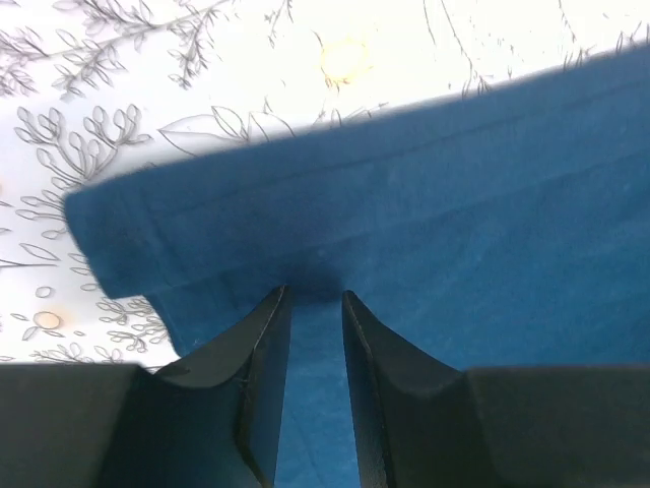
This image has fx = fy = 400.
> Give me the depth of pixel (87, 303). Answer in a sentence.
Its depth is about 14.7 centimetres.
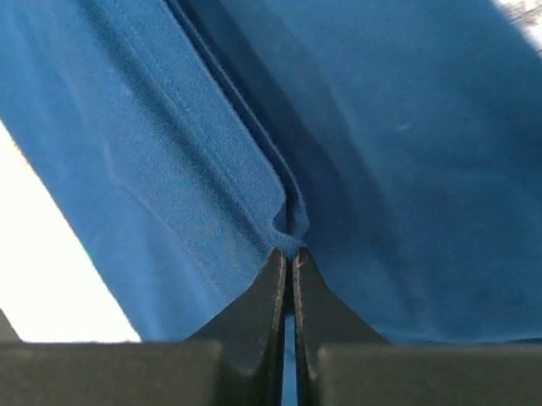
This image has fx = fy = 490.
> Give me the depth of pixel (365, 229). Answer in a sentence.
Its depth is about 17.4 centimetres.
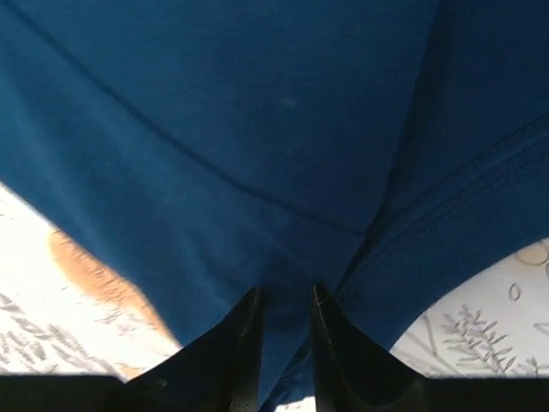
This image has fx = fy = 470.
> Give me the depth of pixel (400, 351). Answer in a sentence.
Its depth is about 15.4 centimetres.
